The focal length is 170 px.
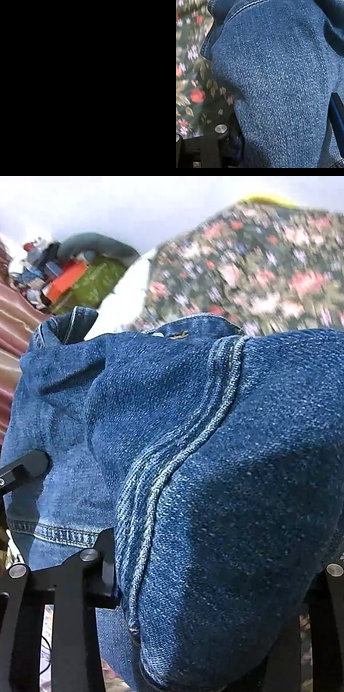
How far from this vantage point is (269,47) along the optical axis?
100 mm

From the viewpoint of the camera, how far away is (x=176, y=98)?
0.271 m

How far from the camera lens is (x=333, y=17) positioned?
0.121m

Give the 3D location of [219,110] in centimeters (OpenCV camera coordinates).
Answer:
(-7.4, 4.9, 29.9)

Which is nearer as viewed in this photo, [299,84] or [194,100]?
[299,84]

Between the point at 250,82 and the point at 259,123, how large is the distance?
0.023 meters

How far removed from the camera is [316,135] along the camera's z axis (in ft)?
0.307

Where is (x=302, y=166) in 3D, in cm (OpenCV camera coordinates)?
(2.3, 5.0, 8.9)

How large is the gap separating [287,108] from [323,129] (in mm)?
29

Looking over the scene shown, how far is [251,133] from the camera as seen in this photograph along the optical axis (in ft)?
0.287

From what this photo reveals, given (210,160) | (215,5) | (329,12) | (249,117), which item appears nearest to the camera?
(210,160)

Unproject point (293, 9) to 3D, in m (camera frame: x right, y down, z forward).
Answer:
(0.023, -0.054, 0.110)

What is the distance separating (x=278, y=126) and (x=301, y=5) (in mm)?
88

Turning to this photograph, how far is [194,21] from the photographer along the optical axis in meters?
0.327

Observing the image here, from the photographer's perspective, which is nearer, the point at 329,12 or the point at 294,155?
the point at 294,155

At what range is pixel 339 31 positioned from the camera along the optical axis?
125 millimetres

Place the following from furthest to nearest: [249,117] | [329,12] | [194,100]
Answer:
[194,100] → [329,12] → [249,117]

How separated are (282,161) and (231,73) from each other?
0.056 meters

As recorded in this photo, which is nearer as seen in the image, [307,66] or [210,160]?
[210,160]

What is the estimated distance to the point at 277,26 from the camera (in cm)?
10.5

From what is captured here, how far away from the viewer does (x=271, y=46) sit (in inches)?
3.93

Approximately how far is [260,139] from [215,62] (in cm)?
5.3

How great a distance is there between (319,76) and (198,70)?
26.2cm
